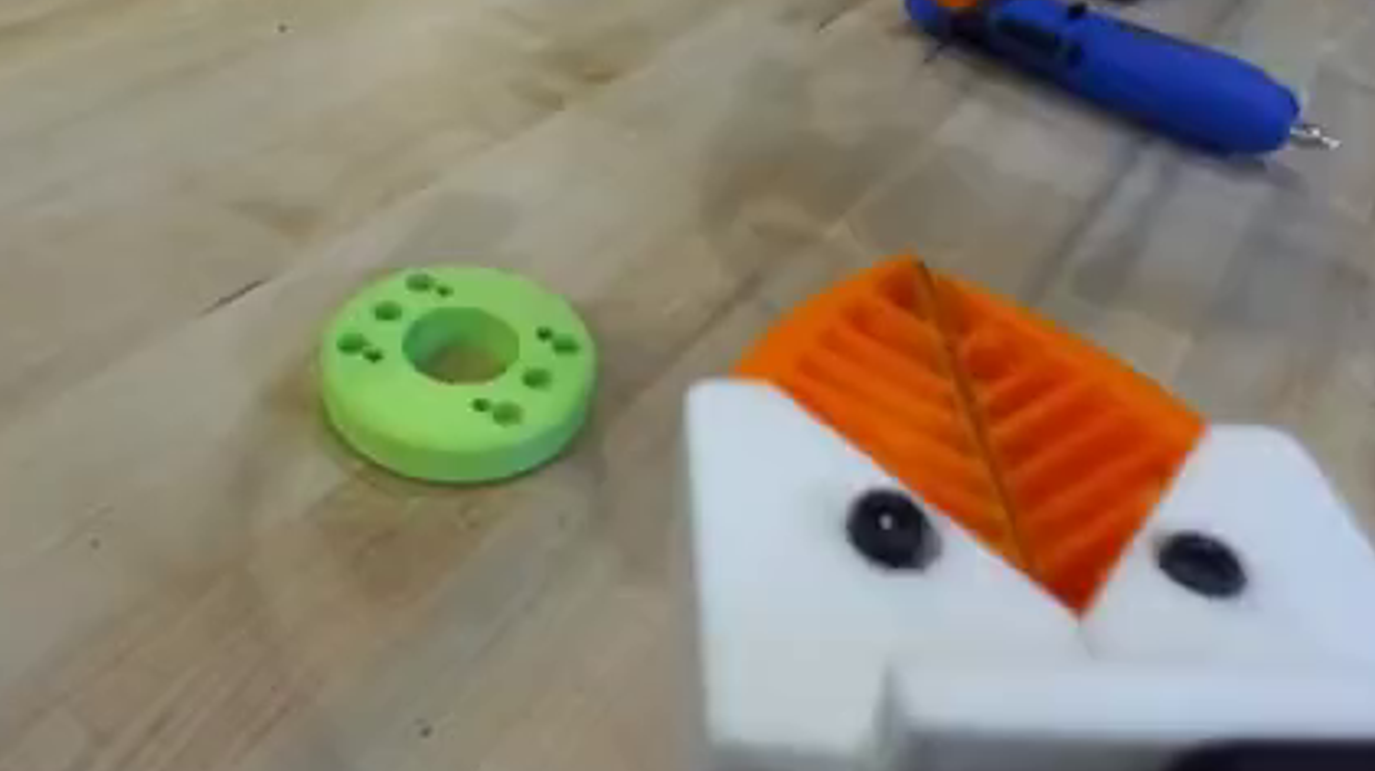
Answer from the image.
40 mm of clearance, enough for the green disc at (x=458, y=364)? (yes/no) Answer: No
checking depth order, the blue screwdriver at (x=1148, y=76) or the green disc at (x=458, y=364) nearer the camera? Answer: The green disc
